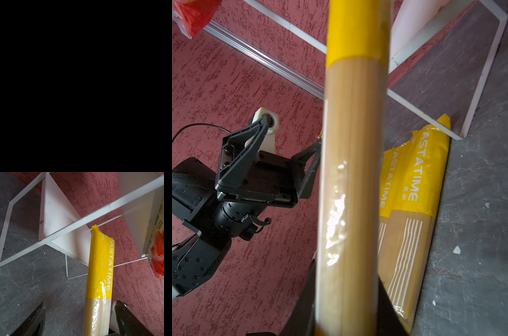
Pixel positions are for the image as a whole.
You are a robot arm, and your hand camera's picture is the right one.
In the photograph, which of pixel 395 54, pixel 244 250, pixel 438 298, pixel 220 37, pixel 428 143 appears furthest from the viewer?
pixel 220 37

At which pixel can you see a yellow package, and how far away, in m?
(353, 145), 0.053 m

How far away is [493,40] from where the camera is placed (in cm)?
29.8

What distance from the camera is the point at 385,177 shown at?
39.6cm

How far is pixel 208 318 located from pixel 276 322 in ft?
0.667

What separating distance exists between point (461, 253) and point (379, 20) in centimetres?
24.4

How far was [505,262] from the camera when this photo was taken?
6.99 inches

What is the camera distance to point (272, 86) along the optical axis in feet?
2.560

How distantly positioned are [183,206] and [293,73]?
678mm

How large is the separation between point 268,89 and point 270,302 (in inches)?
28.85

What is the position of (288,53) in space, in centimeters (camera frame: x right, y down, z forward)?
(-20.2, -41.7, 72.8)

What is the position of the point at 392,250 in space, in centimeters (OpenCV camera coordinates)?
(7.8, 11.5, 28.3)

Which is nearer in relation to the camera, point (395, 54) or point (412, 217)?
point (395, 54)

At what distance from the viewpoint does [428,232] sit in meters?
0.257

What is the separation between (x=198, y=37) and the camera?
0.708 meters

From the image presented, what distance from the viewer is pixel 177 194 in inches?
10.37

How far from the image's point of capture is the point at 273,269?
655mm

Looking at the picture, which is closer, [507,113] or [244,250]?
[507,113]
